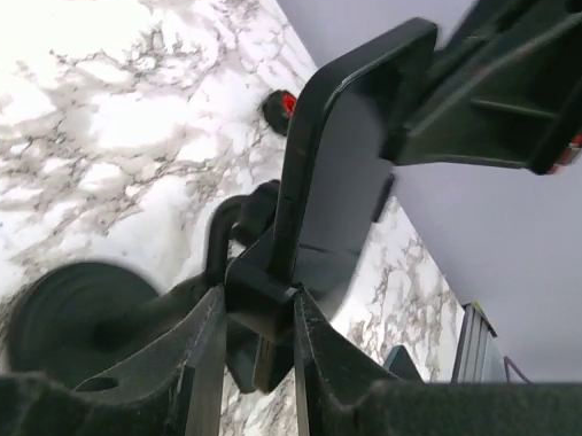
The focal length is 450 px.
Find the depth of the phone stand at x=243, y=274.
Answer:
The phone stand at x=243, y=274 lies at roughly 5.3 inches from the camera.
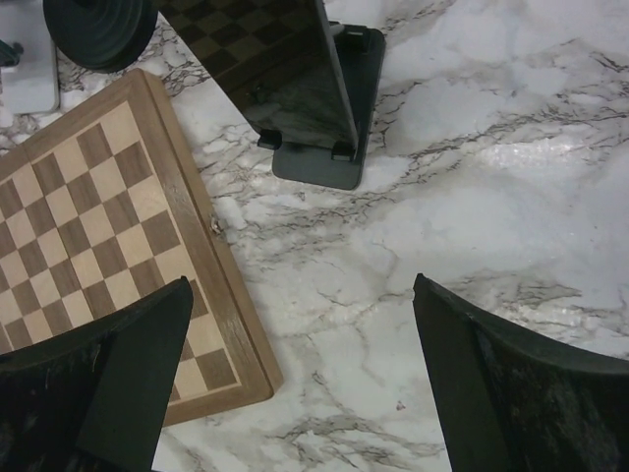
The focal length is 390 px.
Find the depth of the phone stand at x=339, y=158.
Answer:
The phone stand at x=339, y=158 lies at roughly 10.1 inches from the camera.
